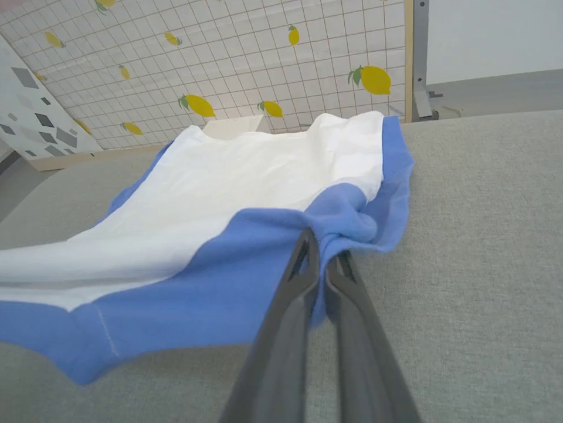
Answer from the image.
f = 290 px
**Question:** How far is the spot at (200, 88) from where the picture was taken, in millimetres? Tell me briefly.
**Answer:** The distance from the camera to the spot at (200, 88) is 956 mm.

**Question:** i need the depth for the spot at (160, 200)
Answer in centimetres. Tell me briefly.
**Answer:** The spot at (160, 200) sits 38.8 cm from the camera.

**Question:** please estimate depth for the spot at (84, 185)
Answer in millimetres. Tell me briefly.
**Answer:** The spot at (84, 185) is at a depth of 521 mm.

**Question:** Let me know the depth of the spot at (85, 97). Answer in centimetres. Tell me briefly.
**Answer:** The camera sees the spot at (85, 97) at a depth of 111.0 cm.

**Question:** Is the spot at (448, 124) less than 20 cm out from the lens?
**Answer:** No

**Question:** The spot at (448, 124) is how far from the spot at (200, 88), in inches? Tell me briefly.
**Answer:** The distance separating the spot at (200, 88) and the spot at (448, 124) is roughly 32.3 in.

